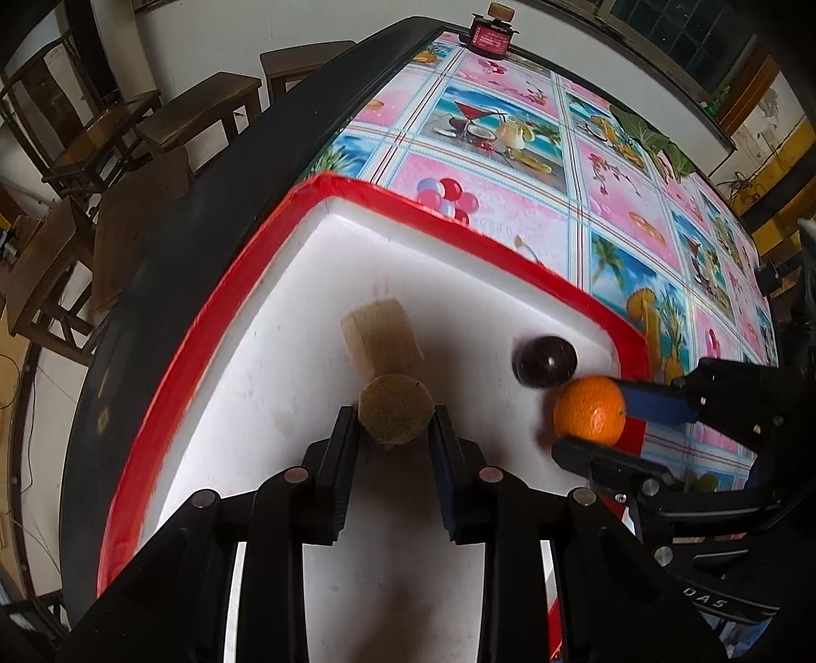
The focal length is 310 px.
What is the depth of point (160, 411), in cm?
9.7
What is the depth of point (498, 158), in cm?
20.3
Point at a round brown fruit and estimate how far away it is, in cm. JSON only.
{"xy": [396, 414], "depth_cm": 10.8}
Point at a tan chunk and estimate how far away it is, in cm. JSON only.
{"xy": [380, 339], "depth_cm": 11.8}
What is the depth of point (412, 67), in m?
0.247
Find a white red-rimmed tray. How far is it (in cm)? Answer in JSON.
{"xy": [204, 327], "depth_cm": 11.0}
